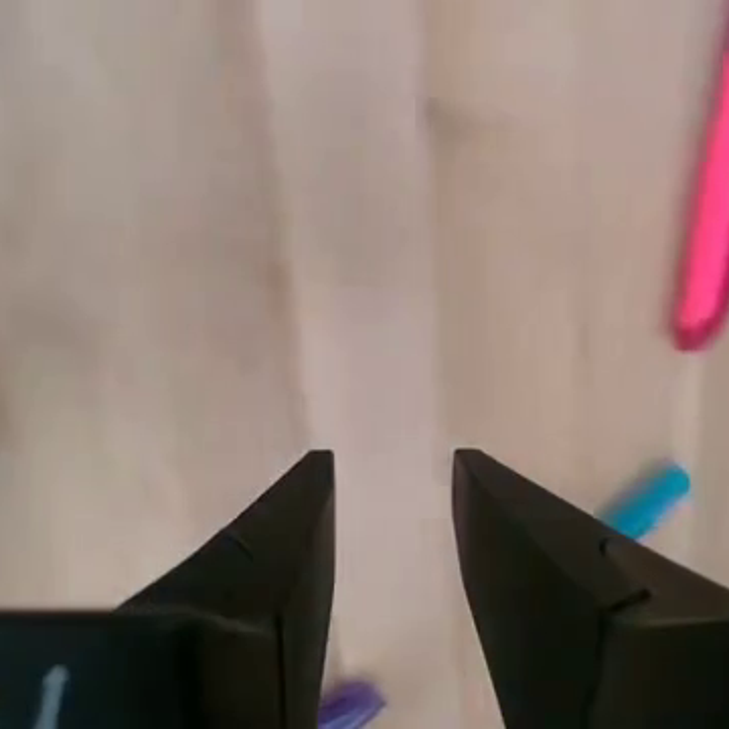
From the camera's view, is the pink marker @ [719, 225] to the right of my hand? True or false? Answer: true
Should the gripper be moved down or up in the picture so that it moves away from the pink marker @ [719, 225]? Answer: down
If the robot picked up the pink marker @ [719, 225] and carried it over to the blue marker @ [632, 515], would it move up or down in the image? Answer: down
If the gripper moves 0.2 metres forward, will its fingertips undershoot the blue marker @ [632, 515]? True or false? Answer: false
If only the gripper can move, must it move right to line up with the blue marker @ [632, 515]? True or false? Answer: true
